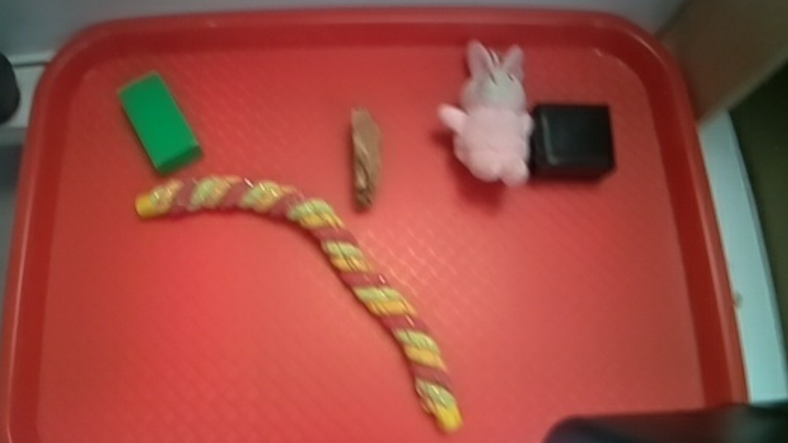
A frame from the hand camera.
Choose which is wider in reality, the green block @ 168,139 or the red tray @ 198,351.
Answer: red tray
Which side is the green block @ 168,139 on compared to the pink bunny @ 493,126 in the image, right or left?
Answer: left
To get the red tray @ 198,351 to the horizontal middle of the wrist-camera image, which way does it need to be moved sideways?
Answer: right
